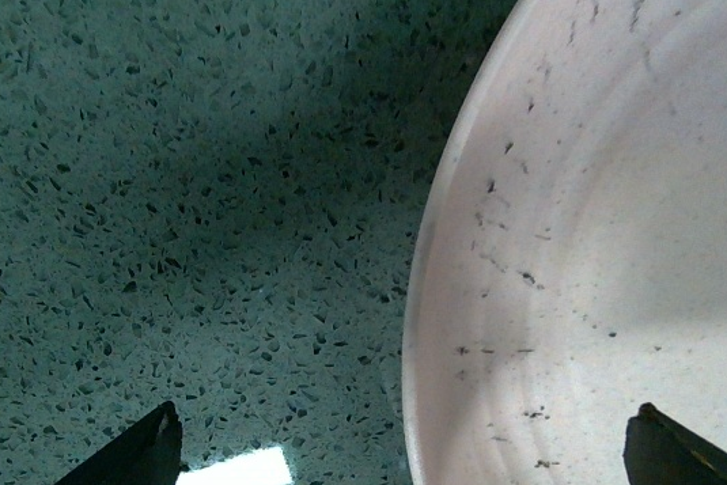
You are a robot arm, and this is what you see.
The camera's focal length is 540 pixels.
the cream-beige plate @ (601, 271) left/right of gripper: right
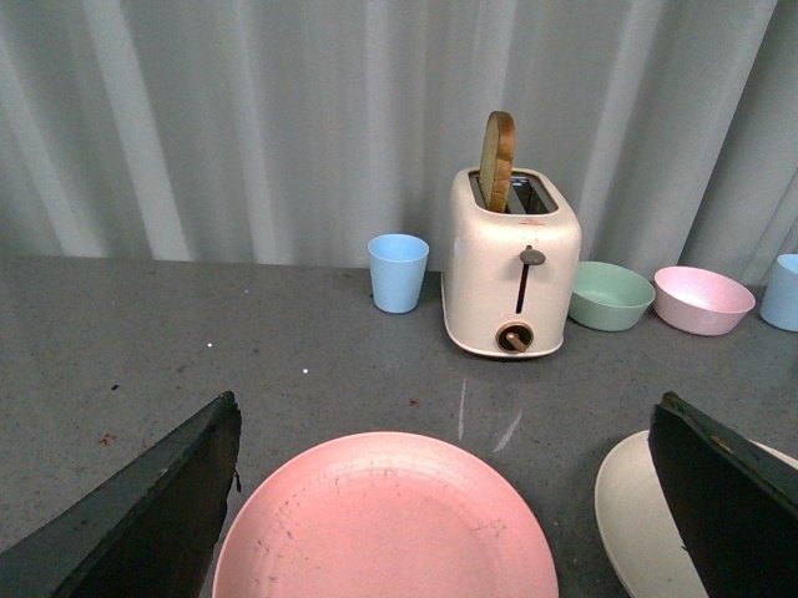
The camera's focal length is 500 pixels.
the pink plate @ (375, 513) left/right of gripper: left
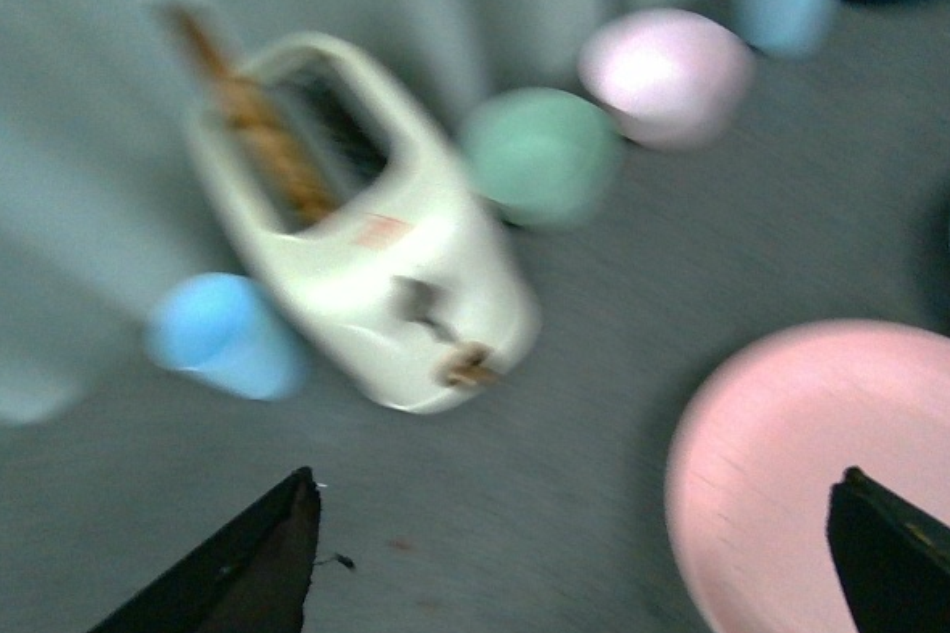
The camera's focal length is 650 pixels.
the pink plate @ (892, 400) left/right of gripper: right
